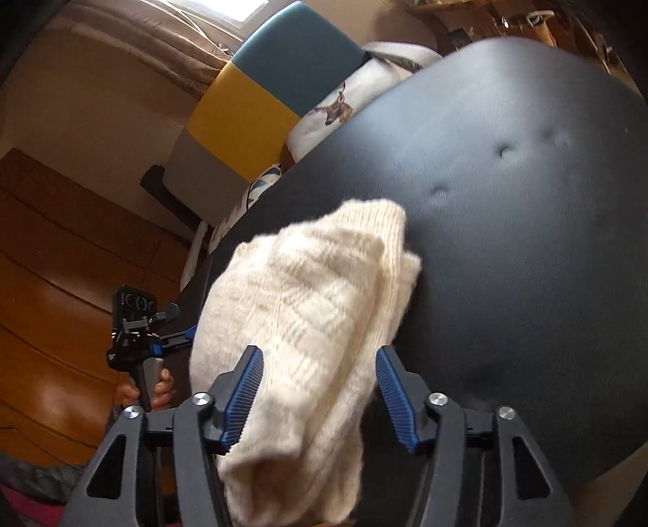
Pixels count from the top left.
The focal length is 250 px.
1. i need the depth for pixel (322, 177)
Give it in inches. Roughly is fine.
The depth is 16 in.
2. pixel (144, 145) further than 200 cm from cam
No.
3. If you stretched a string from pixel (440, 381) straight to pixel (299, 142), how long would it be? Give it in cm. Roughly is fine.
approx 86 cm
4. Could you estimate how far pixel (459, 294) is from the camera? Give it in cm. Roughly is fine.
17 cm.
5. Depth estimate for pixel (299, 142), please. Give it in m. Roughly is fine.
About 0.78 m from the camera.
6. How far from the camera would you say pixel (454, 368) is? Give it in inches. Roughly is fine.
It's about 6 in away.
